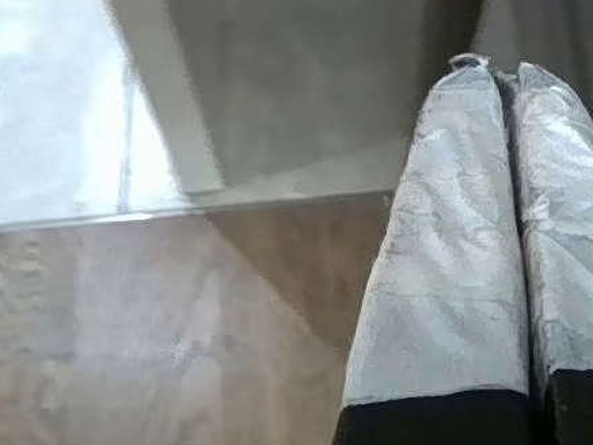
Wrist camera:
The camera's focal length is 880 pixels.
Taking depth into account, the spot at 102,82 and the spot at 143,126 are 7.4 cm apart.
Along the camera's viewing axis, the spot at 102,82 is 96.1 cm out.
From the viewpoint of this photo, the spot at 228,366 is 82.5 cm away.
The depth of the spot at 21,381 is 83.7 cm.
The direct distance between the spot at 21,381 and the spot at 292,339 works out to 24.0 cm.
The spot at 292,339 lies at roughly 83.1 cm from the camera.
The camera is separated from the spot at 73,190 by 90.9 cm.
